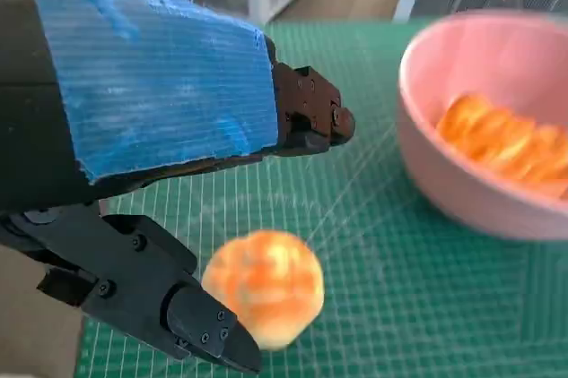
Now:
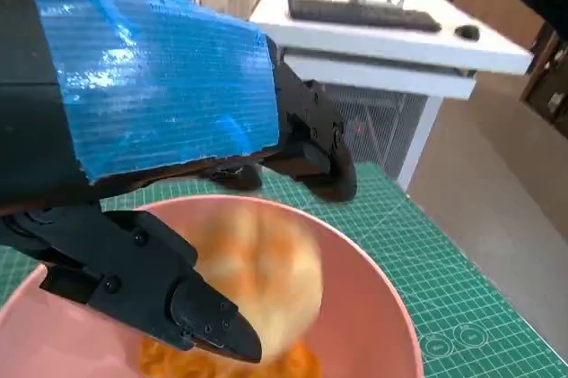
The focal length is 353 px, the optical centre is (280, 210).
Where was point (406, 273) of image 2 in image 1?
out of view
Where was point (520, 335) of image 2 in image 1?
out of view
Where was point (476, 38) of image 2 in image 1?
out of view
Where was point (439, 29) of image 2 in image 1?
out of view
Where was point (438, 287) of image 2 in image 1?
out of view
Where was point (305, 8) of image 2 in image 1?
out of view
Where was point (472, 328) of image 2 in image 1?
out of view
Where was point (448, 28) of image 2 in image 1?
out of view
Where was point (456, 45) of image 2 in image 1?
out of view
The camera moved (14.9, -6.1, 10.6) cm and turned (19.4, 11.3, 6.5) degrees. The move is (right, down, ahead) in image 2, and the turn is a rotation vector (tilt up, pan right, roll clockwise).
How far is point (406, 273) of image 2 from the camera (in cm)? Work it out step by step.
In image 1: out of view, so can't triangulate
Estimated depth ≈ 33.7 cm
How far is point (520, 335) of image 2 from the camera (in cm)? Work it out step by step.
In image 1: out of view, so can't triangulate
Estimated depth ≈ 29.2 cm
